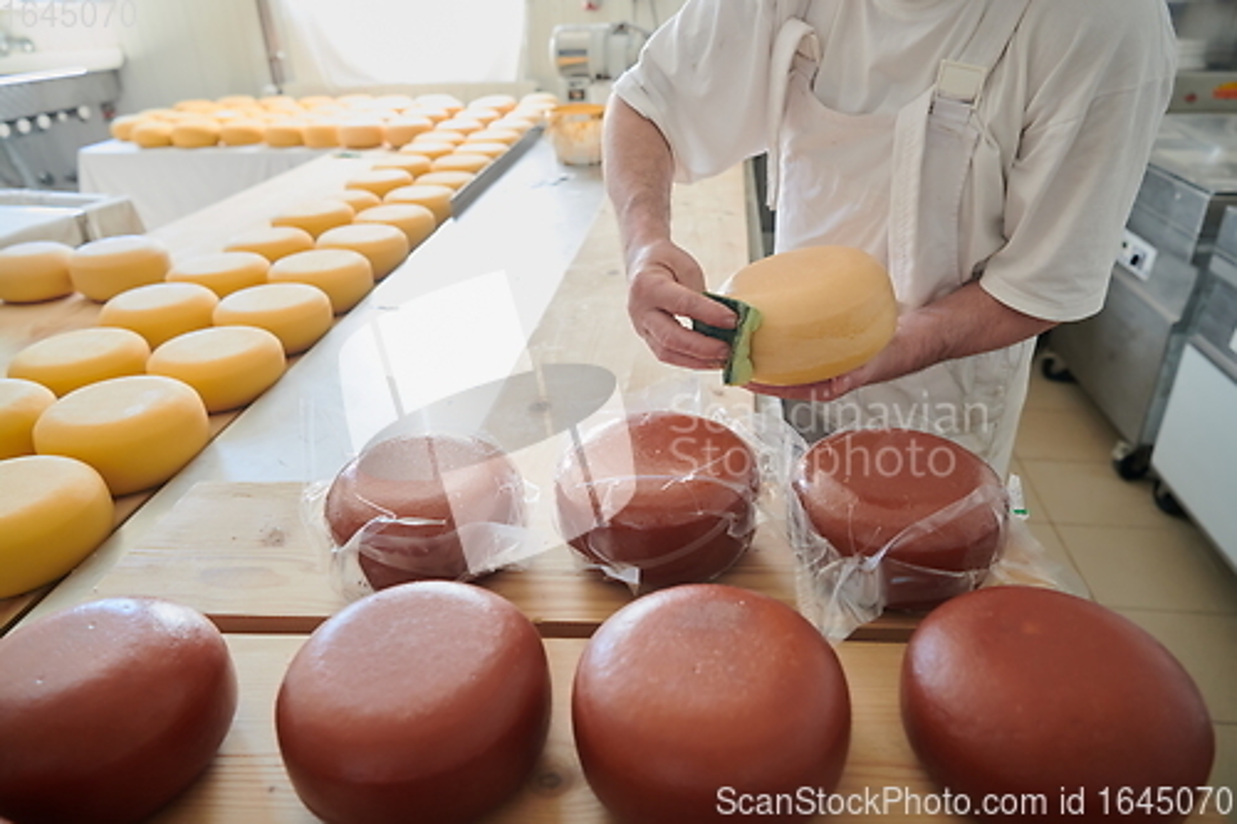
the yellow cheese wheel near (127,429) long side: 22 cm.
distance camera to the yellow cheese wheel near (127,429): 121 cm.
